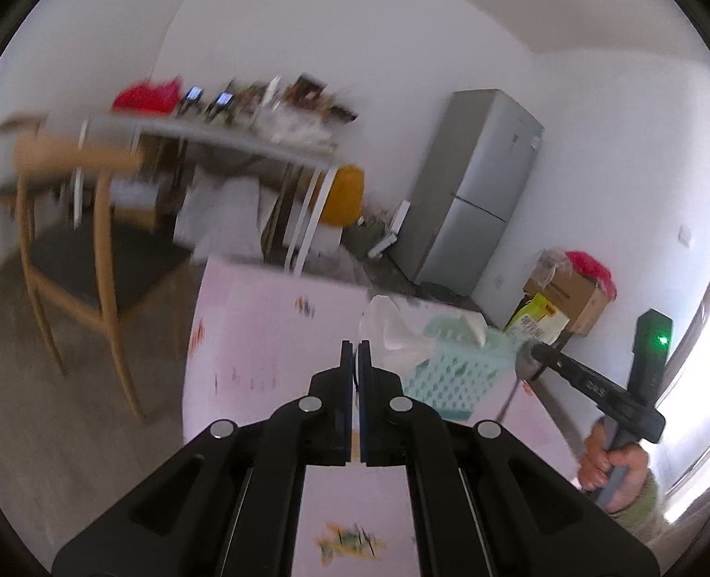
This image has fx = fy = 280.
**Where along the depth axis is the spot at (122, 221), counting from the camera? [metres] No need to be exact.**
0.59 metres

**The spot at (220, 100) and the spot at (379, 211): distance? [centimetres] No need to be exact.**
154 centimetres

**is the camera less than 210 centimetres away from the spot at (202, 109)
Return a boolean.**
true

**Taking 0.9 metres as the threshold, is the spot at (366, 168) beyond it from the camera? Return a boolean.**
true

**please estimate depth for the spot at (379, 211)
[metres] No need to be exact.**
2.29 metres

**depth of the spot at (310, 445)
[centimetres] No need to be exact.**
7 centimetres

